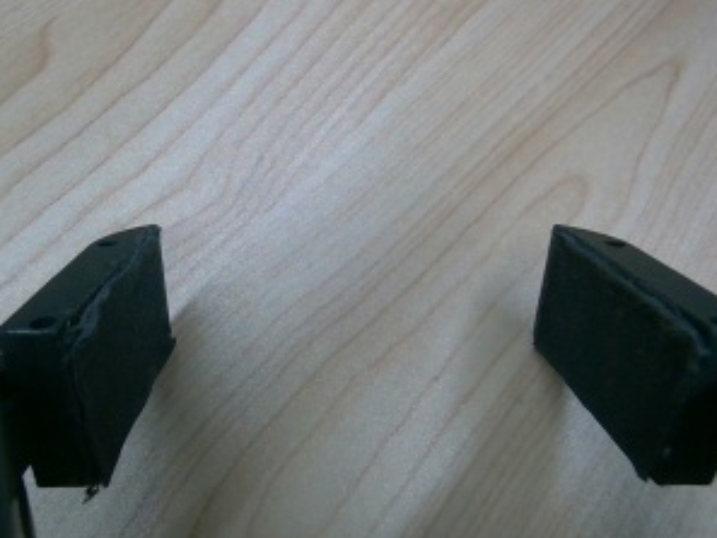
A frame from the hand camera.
the point at x=696, y=71 z distance from camera: 142mm
the point at x=433, y=56 depth from viewpoint: 138mm
distance from camera to the point at x=375, y=433: 96mm
depth of the point at x=155, y=302: 85mm
d(the point at x=155, y=302, the point at x=433, y=56): 96mm
